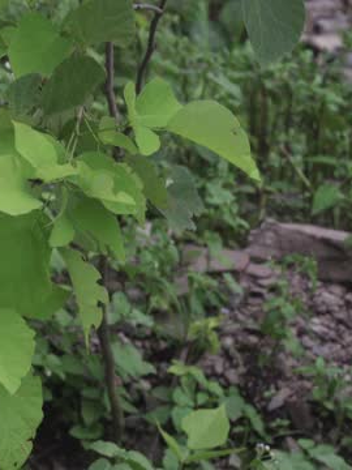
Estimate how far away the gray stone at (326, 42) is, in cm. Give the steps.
Edges: (305, 41), (342, 39)
Actual span ≈ 18.3 cm
Span in the image = √((342 - 305)² + (41 - 39)²) = 37 px
Focal length ≈ 1020 px
Depth = focal length · actual span / span in the image = 1020 · 18.3 / 37 = 504.5 cm
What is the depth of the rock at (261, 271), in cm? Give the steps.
Edges: (244, 270), (275, 273)
Actual span ≈ 9.6 cm
Span in the image = √((275 - 244)² + (273 - 270)²) = 31 px
Depth = focal length · actual span / span in the image = 1020 · 9.6 / 31 = 315.9 cm
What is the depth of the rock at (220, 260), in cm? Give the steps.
Edges: (182, 255), (249, 262)
Actual span ≈ 19.8 cm
Span in the image = √((249 - 182)² + (262 - 255)²) = 67 px
Depth = focal length · actual span / span in the image = 1020 · 19.8 / 67 = 301.4 cm
